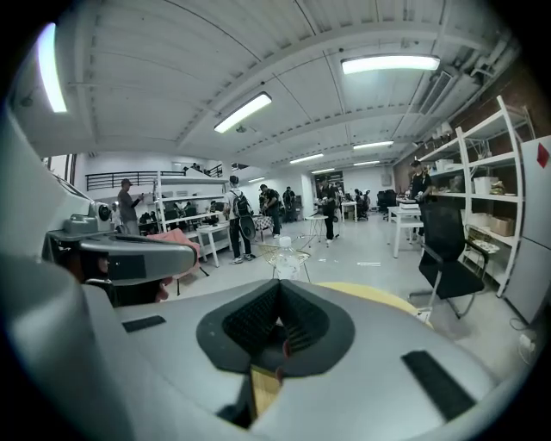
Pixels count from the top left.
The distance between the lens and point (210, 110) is one hundred sixty-four centimetres.
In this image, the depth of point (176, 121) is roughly one hundred eighty-five centimetres.
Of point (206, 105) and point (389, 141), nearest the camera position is point (206, 105).
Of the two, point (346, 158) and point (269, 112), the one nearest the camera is point (269, 112).
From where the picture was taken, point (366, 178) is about four hundred eighty-five centimetres away.
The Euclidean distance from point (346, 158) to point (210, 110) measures five hundred fifteen centimetres.
